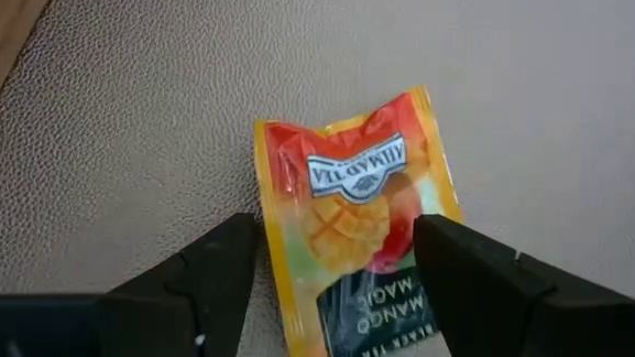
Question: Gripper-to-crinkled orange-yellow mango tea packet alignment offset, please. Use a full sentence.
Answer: To point right at the crinkled orange-yellow mango tea packet, I need to shift 0.5 centimetres to the right and 0.6 centimetres up.

